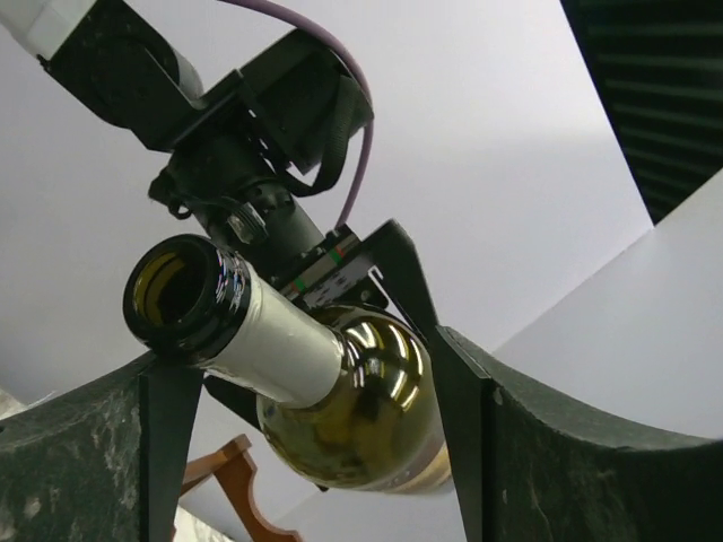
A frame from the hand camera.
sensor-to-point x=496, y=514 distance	9 cm.
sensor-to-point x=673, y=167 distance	299 cm.
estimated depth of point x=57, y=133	56 cm.
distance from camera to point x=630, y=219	88 cm.
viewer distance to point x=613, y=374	74 cm.
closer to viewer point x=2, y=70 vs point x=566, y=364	Point x=2, y=70.
